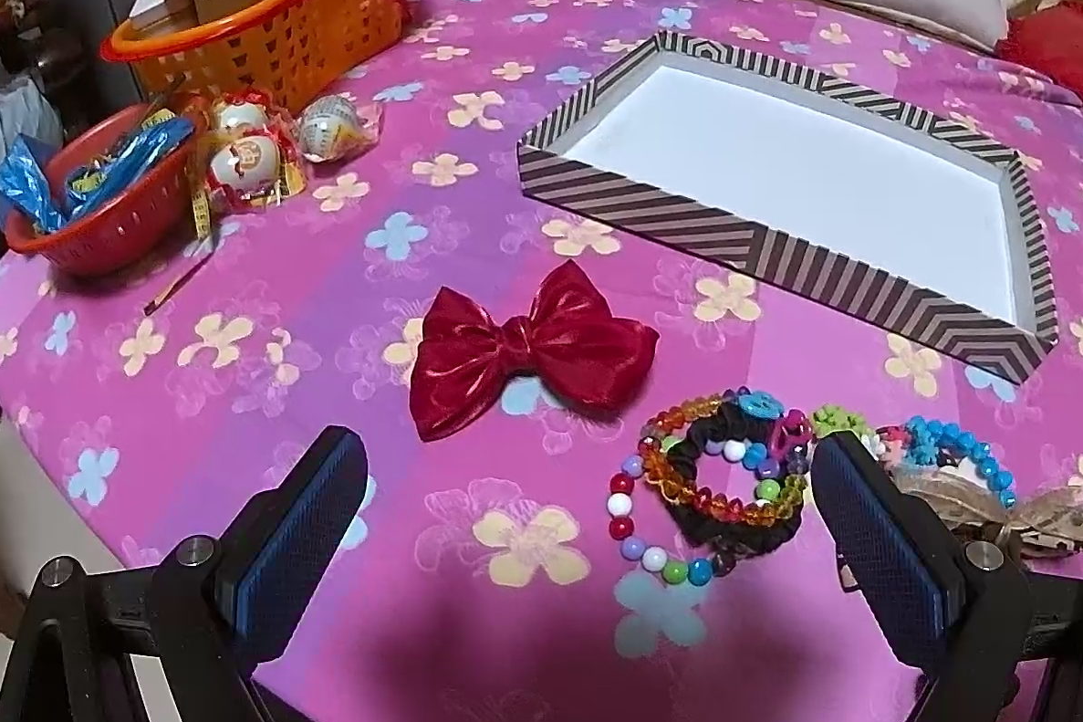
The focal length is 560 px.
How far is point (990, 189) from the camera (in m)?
0.371
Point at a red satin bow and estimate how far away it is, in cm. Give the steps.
Location: (594, 360)
Edge pixels: (414, 364), (648, 327)
Span in the image = sqrt((648 - 414)^2 + (364 - 327)^2) = 237 px
Actual span: about 10.5 cm
Distance from the camera = focal length * actual span / span in the image = 560 * 10.5 / 237 = 24.8 cm
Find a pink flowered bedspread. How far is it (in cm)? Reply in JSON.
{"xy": [477, 635], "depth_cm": 17.3}
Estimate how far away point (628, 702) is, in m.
0.156
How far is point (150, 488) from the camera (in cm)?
19.7
